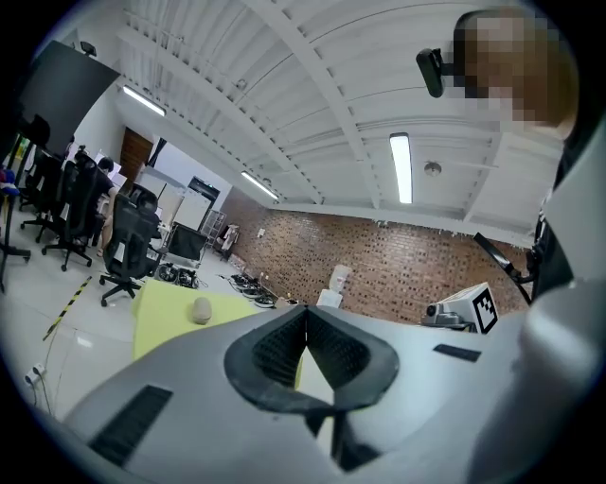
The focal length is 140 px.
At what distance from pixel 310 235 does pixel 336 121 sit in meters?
2.474

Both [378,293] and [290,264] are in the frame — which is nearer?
[378,293]

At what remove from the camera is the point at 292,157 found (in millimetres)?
2596

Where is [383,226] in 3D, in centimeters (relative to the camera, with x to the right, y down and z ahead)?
(156.3, -19.7, 253.1)

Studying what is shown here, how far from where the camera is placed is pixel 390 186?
2.233 m

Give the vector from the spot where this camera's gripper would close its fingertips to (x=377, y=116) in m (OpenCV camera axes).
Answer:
(0.847, -1.434, 1.127)

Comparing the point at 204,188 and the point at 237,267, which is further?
the point at 204,188

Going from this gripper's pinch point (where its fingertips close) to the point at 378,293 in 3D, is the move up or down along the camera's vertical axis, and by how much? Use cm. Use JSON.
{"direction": "down", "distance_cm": 91.7}

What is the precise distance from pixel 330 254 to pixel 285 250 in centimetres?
133.4

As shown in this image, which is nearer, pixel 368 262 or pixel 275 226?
pixel 368 262

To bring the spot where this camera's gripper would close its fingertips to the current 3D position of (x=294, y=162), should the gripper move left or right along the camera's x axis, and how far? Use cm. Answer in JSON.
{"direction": "left", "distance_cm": 16.7}

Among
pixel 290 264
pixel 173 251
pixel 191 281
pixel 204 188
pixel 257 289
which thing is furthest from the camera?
pixel 204 188

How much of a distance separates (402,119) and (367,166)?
0.885 m

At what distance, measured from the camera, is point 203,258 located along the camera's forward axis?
382.1 centimetres

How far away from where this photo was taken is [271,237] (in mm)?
4317

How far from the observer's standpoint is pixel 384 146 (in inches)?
62.25

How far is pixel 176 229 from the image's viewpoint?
234.8cm

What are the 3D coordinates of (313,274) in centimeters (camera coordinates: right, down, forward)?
(24.1, 82.9, 303.1)

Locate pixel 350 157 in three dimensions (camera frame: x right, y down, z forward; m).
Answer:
(0.767, -1.271, 2.049)

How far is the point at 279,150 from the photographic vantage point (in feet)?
8.105

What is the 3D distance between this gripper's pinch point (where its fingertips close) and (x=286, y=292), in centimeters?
342.0

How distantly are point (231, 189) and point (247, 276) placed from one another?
20.375 feet

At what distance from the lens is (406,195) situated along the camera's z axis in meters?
1.681

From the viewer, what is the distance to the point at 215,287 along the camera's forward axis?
7.868 ft

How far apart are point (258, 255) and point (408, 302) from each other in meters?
3.957

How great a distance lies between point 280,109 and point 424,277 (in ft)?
10.910

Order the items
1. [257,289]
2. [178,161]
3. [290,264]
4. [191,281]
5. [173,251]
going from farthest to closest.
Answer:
[178,161] > [290,264] > [257,289] > [173,251] > [191,281]
